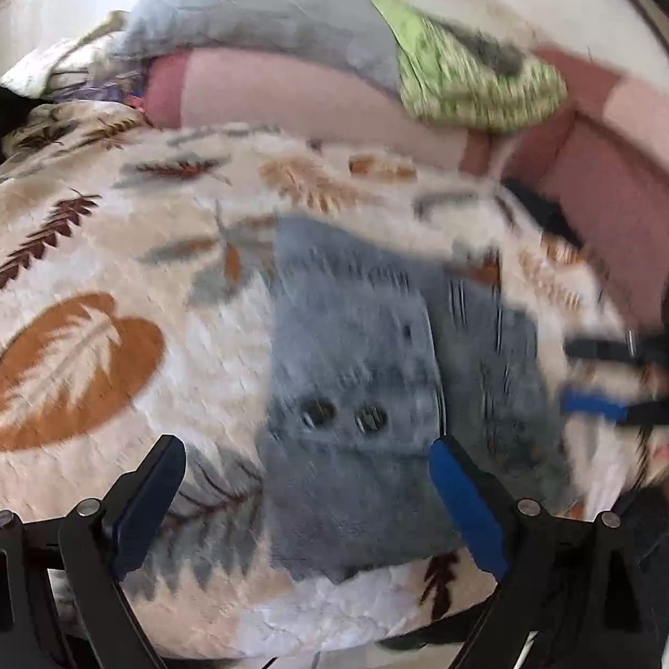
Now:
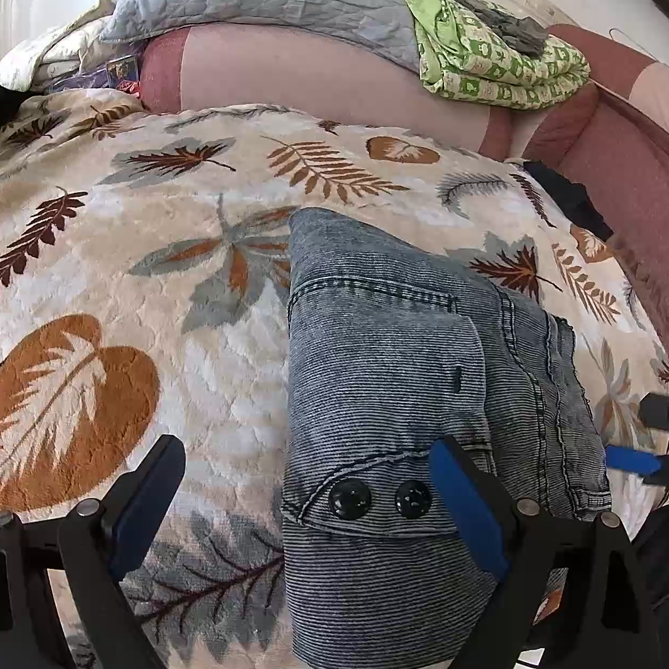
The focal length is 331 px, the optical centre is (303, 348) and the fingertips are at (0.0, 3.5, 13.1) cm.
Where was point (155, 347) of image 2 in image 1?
[161, 318]
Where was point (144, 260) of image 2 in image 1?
[151, 252]
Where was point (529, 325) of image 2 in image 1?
[479, 306]
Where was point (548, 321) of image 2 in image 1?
[499, 306]
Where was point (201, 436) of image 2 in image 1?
[198, 385]
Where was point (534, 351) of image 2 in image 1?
[483, 331]
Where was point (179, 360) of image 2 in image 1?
[181, 328]
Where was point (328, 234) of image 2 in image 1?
[307, 232]
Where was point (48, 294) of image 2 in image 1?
[66, 275]
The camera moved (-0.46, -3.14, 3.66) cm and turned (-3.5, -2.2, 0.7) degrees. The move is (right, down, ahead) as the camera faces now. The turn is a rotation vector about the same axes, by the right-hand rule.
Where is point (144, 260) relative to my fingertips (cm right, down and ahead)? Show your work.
In image 1: (151, 252)
Lens distortion: too large to triangulate
Depth by eye ≈ 20.7 cm
Right of the camera ≈ -11.2 cm
Down from the camera ≈ -6.1 cm
From the fingertips = (right, down, depth) - fingertips = (-11.2, -6.1, 20.7) - (0.0, 3.5, 13.1) = (-11.2, -9.6, 7.6) cm
Between the fingers? no
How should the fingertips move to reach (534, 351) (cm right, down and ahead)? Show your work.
In image 1: (483, 331)
Lens distortion: too large to triangulate
Depth by eye ≈ 16.3 cm
Right of the camera ≈ 13.8 cm
Down from the camera ≈ 0.2 cm
From the fingertips = (right, down, depth) - fingertips = (13.8, 0.2, 16.3) - (0.0, 3.5, 13.1) = (13.8, -3.3, 3.2) cm
Between the fingers? no
